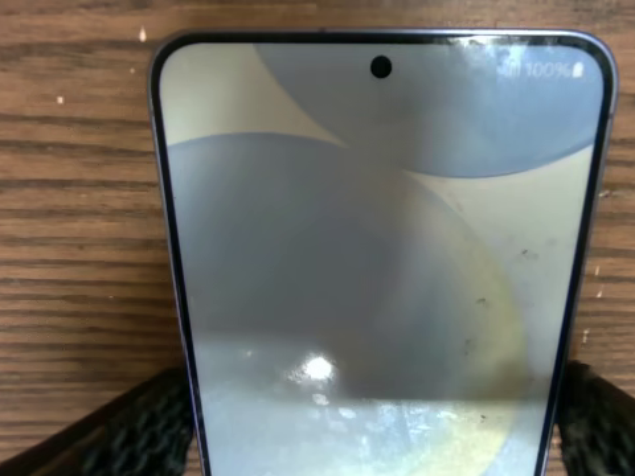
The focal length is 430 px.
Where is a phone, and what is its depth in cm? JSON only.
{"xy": [380, 156], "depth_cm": 7.4}
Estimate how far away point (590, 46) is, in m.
0.071
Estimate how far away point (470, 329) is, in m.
0.085
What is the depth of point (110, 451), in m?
0.061
